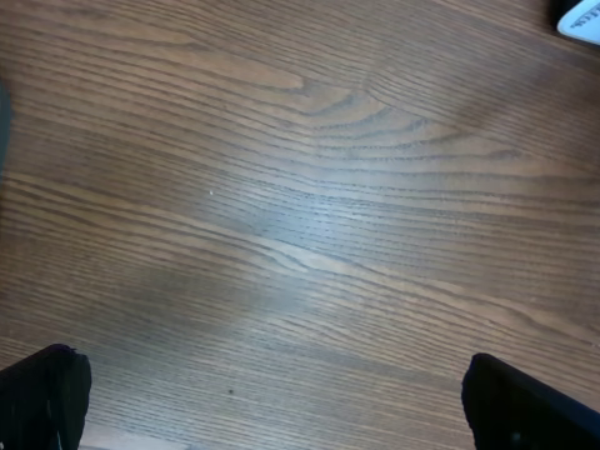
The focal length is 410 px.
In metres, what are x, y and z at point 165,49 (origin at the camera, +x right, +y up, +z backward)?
(-0.096, 0.125, -0.283)

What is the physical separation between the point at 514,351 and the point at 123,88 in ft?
1.21

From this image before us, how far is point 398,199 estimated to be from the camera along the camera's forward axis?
32.1 cm

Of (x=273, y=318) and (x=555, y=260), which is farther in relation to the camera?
(x=555, y=260)

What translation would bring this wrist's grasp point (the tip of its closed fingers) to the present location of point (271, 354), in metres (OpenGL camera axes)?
(-0.014, -0.063, -0.209)

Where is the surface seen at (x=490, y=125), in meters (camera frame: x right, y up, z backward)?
(0.152, 0.080, -0.335)

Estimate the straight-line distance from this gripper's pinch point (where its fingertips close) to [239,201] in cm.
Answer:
21.1

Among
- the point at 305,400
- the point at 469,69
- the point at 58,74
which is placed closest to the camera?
the point at 58,74

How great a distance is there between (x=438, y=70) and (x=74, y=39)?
27.0 centimetres

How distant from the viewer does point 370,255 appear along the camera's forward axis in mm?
317

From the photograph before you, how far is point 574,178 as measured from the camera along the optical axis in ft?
1.16

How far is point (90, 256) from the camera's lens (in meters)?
0.28

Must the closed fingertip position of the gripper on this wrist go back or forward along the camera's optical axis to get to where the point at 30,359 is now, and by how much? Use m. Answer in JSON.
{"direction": "back", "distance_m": 0.017}

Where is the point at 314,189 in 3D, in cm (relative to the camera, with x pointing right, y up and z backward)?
(1.0, 2.7, -30.7)

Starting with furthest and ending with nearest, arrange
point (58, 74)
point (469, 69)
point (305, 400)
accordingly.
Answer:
point (469, 69) > point (305, 400) > point (58, 74)

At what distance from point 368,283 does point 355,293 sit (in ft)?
0.04

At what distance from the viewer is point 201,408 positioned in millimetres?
295

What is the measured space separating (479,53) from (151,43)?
0.829ft

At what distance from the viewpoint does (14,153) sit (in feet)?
0.87

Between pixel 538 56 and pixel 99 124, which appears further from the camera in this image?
pixel 538 56

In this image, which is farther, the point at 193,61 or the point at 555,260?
the point at 555,260

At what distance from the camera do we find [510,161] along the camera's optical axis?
34.0 cm

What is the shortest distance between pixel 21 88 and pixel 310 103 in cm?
20.3

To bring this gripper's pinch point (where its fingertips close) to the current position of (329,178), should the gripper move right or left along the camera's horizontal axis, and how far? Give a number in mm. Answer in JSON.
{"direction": "right", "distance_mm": 29}

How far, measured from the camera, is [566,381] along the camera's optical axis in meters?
0.36

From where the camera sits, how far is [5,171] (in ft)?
0.87

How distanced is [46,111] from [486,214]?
1.112 ft
